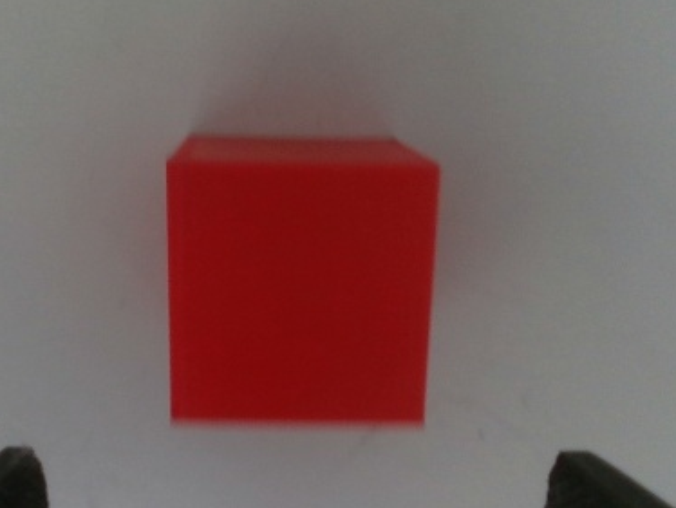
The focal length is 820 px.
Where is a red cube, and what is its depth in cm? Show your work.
Pixel: (300, 277)
Opposite edges: (169, 277), (433, 284)
Span in pixels = sqrt((433 - 169)^2 + (284 - 277)^2) = 264 px
Physical span: about 5.0 cm
Distance from the camera = focal length * physical span / span in pixels = 820 * 5.0 / 264 = 15.5 cm
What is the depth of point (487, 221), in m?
0.197
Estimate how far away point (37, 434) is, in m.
0.210
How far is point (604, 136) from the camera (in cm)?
19.2
